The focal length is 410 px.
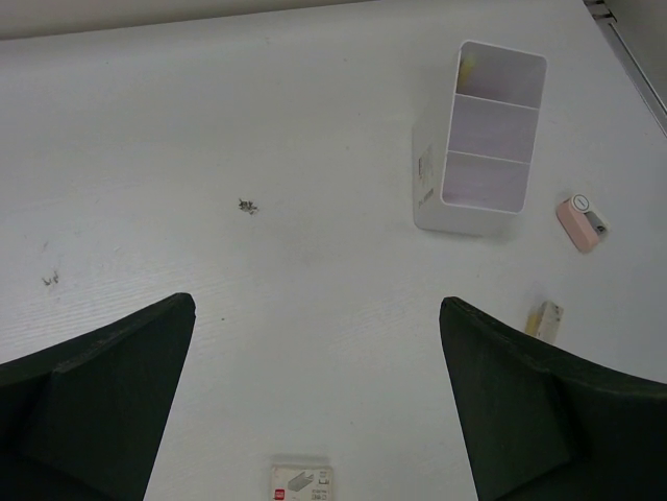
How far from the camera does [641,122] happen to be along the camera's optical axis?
0.589 meters

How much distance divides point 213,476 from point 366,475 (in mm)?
139

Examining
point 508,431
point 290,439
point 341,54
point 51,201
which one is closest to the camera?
point 508,431

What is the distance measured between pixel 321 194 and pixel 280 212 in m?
0.051

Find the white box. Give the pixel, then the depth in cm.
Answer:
[480,134], 45.0 cm

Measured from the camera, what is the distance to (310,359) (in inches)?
15.81

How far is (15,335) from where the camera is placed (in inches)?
14.21

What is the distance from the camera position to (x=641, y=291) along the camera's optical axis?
49.8 cm

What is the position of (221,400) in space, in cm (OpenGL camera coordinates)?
(-10.0, -13.3, -37.6)

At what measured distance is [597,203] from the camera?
52.8 cm

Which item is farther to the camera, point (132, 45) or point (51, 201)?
point (132, 45)

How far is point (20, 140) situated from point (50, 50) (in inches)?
4.58

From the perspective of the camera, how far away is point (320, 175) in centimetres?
46.6

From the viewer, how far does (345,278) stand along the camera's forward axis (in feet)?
1.424

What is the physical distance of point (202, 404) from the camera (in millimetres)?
372

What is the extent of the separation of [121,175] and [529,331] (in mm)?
471

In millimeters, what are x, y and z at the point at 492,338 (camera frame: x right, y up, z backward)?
(41, -20, -102)

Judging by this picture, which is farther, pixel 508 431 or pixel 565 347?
pixel 565 347
